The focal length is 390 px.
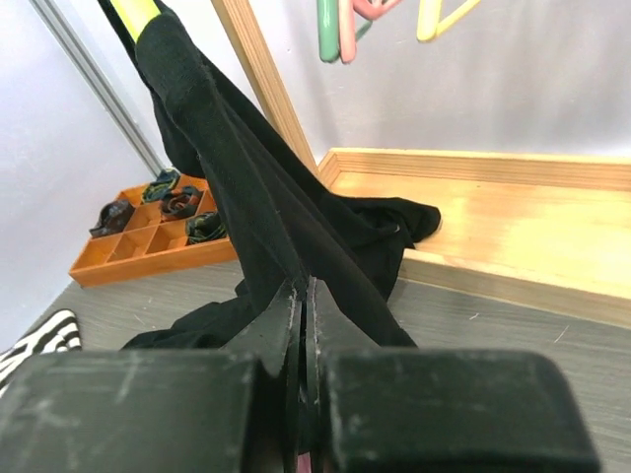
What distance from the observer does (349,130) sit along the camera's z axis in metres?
0.752

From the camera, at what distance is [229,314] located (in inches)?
15.05

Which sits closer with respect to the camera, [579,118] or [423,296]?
[423,296]

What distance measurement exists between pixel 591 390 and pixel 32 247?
94.5cm

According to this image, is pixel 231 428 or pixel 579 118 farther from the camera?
pixel 579 118

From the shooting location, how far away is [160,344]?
32.0 centimetres

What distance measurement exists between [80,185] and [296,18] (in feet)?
1.955

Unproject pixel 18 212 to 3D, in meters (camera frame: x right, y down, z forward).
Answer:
(-0.576, -0.056, 0.755)

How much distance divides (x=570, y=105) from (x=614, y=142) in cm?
9.5

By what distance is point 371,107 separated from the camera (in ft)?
2.294

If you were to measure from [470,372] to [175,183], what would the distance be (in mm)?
876

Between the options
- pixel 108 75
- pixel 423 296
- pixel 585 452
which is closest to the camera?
pixel 585 452

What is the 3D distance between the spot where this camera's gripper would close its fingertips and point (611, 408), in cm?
39.2

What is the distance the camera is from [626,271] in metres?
0.451

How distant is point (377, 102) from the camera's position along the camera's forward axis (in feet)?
2.259

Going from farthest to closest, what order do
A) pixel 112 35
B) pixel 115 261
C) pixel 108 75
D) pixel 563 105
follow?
1. pixel 108 75
2. pixel 112 35
3. pixel 115 261
4. pixel 563 105

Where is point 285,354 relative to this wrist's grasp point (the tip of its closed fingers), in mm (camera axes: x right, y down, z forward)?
(-3, 5, -72)

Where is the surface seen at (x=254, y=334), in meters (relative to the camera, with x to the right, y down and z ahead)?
(-0.013, 0.022, 0.091)

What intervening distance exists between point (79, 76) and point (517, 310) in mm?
960

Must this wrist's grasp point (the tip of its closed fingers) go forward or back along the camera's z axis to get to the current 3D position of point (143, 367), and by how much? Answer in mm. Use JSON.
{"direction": "back", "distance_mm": 116}

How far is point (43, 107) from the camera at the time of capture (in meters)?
0.786

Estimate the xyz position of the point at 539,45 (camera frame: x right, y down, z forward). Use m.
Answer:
(0.320, -0.272, 0.534)

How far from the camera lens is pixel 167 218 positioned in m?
0.742

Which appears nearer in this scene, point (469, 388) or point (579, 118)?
point (469, 388)

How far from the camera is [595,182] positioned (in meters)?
0.541

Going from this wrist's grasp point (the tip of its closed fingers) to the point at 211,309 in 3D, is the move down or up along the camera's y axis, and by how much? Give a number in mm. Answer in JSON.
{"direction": "down", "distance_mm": 54}

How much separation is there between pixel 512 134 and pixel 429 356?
2.343 ft
